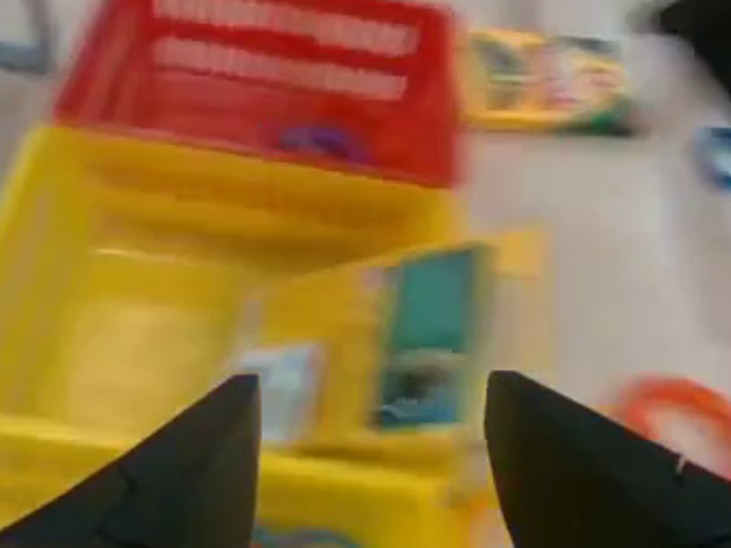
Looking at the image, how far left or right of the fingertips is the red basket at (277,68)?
left by 31 millimeters
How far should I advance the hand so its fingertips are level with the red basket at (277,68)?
264 millimeters
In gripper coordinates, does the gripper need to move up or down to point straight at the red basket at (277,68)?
up
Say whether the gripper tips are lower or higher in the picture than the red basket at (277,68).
lower
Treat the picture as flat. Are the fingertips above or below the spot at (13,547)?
above
